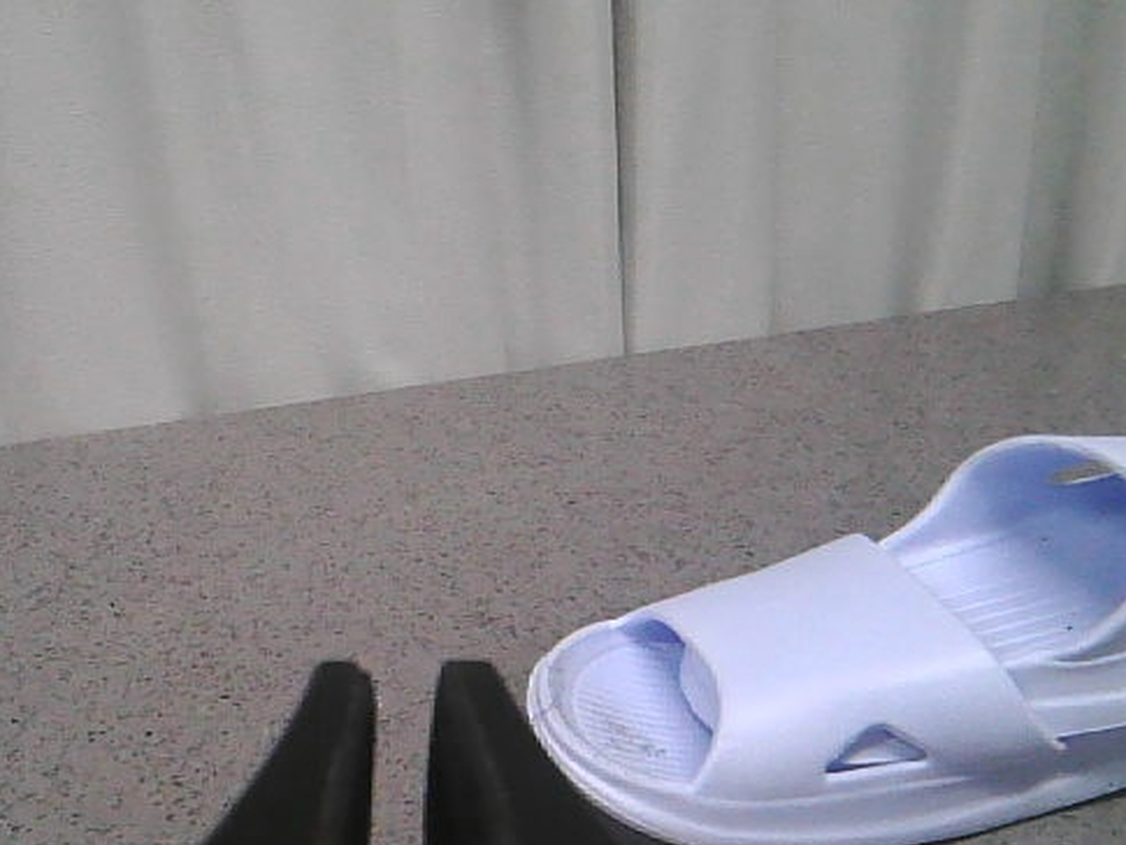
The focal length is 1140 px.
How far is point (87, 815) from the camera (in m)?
0.362
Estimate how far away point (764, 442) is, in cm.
56.3
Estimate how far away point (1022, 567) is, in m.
0.385
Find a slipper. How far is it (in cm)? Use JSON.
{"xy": [932, 683], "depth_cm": 30.3}
